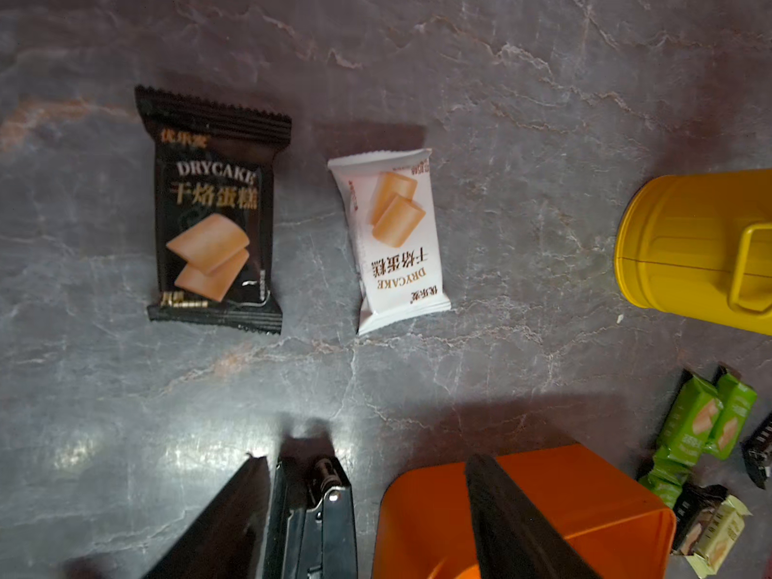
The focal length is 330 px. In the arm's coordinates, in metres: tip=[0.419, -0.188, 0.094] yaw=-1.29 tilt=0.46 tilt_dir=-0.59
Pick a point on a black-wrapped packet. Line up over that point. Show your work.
Black-wrapped packet: pixel (216, 143)
Spot straight below the gripper: (314, 364)
Gap right in the picture ≈ -0.038 m
Gap up in the picture ≈ 0.096 m
Picture right, in the arm's axes = (cos(yaw), sin(yaw)) = (cos(-1.29), sin(-1.29)) = (0.277, -0.961)
Picture up, in the arm's axes = (-sin(yaw), cos(yaw)) = (0.961, 0.277)
Move = gap right · picture right + gap up · picture up = -0.038 · (0.277, -0.961) + 0.096 · (0.961, 0.277) = (0.082, 0.063) m
Goal = tip + move = (0.419, -0.188) + (0.082, 0.063) = (0.501, -0.125) m
Length of the move = √(0.082² + 0.063²) = 0.103 m
Lined up before the move (within 0.02 m)? 0.103 ≥ 0.02, so no
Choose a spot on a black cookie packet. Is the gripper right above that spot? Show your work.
Black cookie packet: pixel (698, 501)
Spot straight below the gripper: (314, 364)
Gap right in the picture ≈ 0.354 m
Gap up in the picture ≈ -0.175 m
Picture right, in the arm's axes = (cos(yaw), sin(yaw)) = (cos(-1.29), sin(-1.29)) = (0.277, -0.961)
Picture up, in the arm's axes = (-sin(yaw), cos(yaw)) = (0.961, 0.277)
Move = gap right · picture right + gap up · picture up = 0.354 · (0.277, -0.961) + (-0.175) · (0.961, 0.277) = (-0.070, -0.389) m
Goal = tip + move = (0.419, -0.188) + (-0.070, -0.389) = (0.349, -0.577) m
Length of the move = √((-0.070)² + (-0.389)²) = 0.395 m
Lined up (within 0.02 m)? 0.395 ≥ 0.02, so no
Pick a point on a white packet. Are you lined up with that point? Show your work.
White packet: pixel (383, 179)
Spot straight below the gripper: (314, 364)
Gap right in the picture ≈ 0.032 m
Gap up in the picture ≈ 0.086 m
Picture right, in the arm's axes = (cos(yaw), sin(yaw)) = (cos(-1.29), sin(-1.29)) = (0.277, -0.961)
Picture up, in the arm's axes = (-sin(yaw), cos(yaw)) = (0.961, 0.277)
Move = gap right · picture right + gap up · picture up = 0.032 · (0.277, -0.961) + 0.086 · (0.961, 0.277) = (0.092, -0.007) m
Goal = tip + move = (0.419, -0.188) + (0.092, -0.007) = (0.511, -0.195) m
Length of the move = √(0.092² + (-0.007)²) = 0.092 m
Lined up (within 0.02 m)? 0.092 ≥ 0.02, so no
